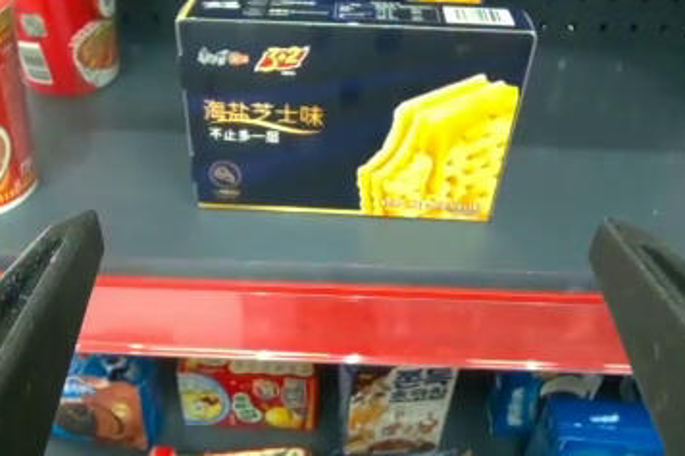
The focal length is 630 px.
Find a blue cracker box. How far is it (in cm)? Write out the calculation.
Pixel: (355, 93)
Edge pixels: (183, 98), (517, 116)
Size in pixels = √((517 - 183)² + (116 - 98)²) = 334 px
Actual size ≈ 14.7 cm
Depth = focal length · actual size / size in pixels = 630 · 14.7 / 334 = 27.7 cm
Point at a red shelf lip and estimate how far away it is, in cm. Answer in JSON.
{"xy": [183, 318], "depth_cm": 28.2}
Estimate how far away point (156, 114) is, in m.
0.391
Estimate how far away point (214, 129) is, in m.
0.288
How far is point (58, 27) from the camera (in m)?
0.385
